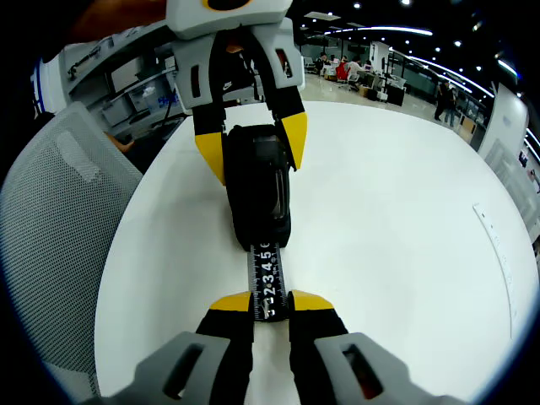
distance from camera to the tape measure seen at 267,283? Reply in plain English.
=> Looking through the camera, the tape measure seen at 267,283 is about 12.1 cm away.
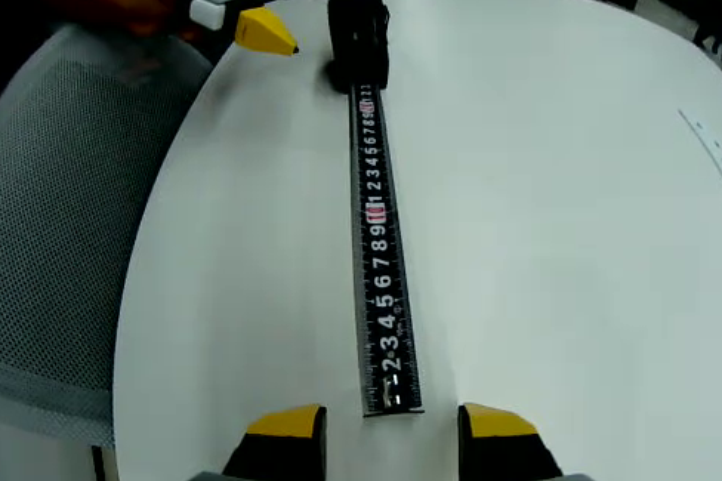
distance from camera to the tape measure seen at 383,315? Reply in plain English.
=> Looking through the camera, the tape measure seen at 383,315 is about 14.1 cm away.
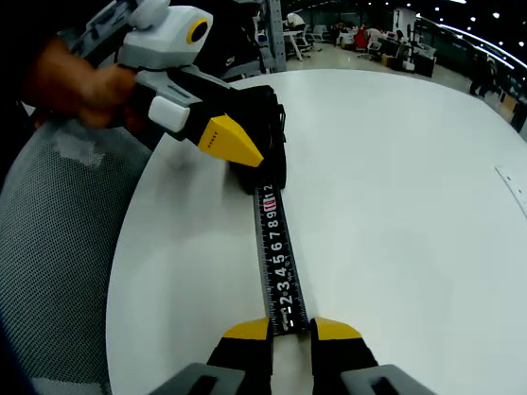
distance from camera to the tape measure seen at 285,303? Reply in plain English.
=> Looking through the camera, the tape measure seen at 285,303 is about 12.1 cm away.
